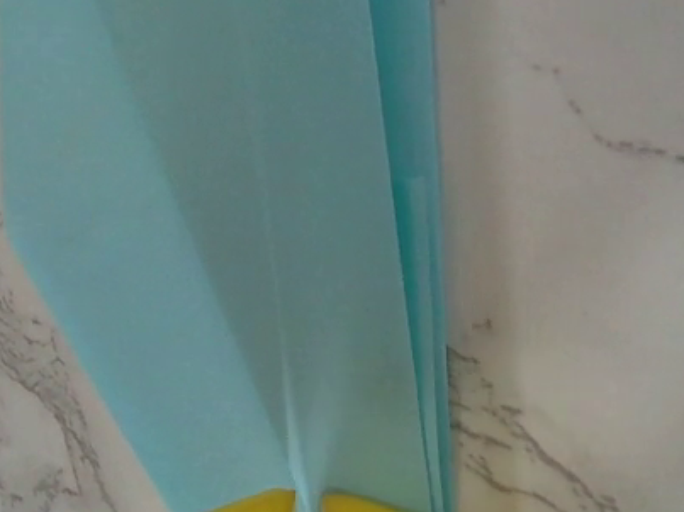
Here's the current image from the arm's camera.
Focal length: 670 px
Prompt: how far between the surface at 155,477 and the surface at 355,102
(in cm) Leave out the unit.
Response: 7.3

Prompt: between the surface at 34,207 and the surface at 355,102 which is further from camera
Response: surface at 34,207

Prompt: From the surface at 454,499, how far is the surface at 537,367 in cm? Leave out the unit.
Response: 2.1

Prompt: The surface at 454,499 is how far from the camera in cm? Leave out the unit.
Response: 8.5

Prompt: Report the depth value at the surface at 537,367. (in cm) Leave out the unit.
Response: 7.9

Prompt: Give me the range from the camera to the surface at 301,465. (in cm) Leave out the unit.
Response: 9.7

